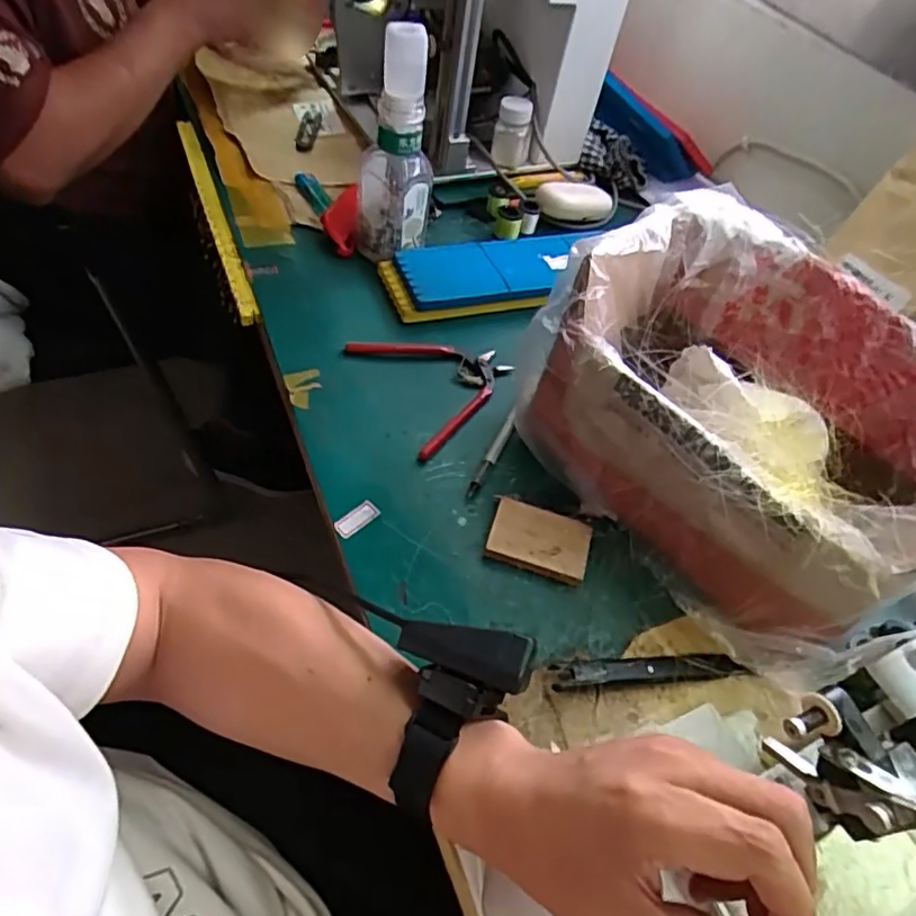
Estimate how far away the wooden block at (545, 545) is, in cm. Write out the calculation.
Opposite edges: (490, 527), (587, 560)
Actual size across the view ≈ 7.5 cm
Size in pixels = √((587 − 490)² + (560 − 527)²) = 102 px
Focal length ≈ 660 px
Depth = focal length × actual size / size in pixels = 660 × 7.5 / 102 = 48.5 cm
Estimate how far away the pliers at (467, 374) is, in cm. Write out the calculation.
Opposite edges: (343, 353), (495, 353)
Actual size across the view ≈ 13.3 cm
Size in pixels = 495 − 343 = 152 px
Depth = focal length × actual size / size in pixels = 660 × 13.3 / 152 = 57.8 cm
